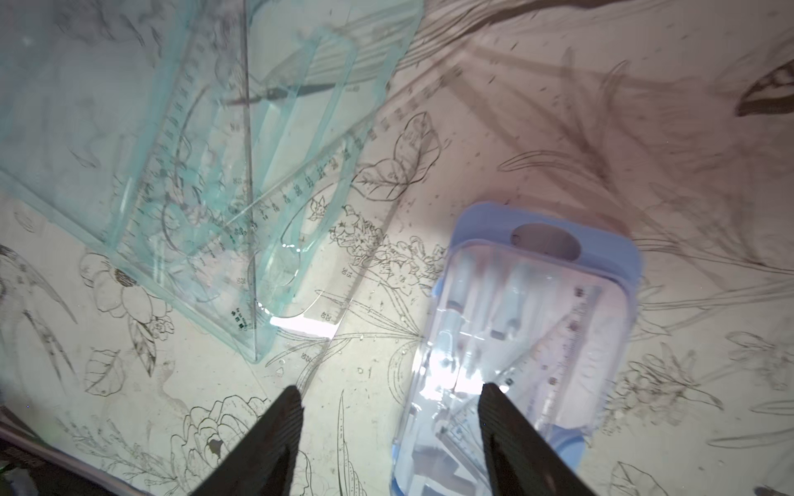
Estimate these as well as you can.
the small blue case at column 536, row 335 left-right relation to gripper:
right
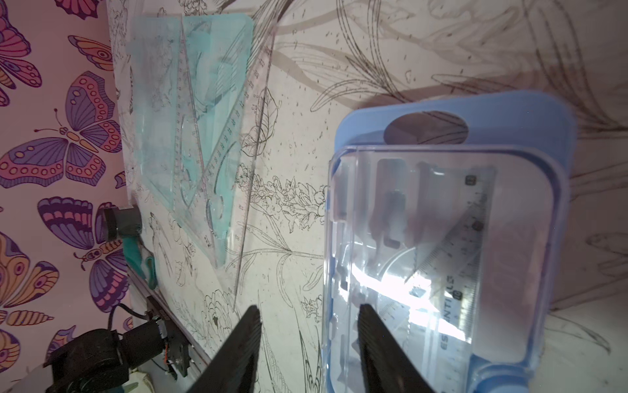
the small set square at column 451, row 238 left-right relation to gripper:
right
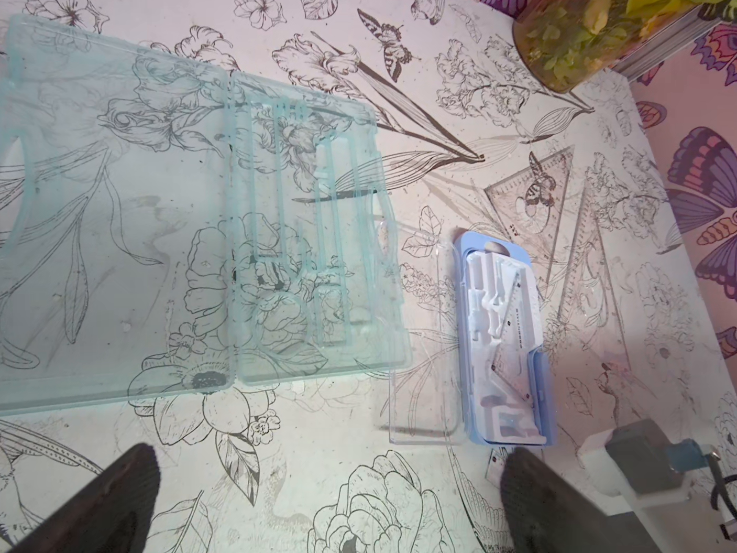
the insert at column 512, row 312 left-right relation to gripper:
right
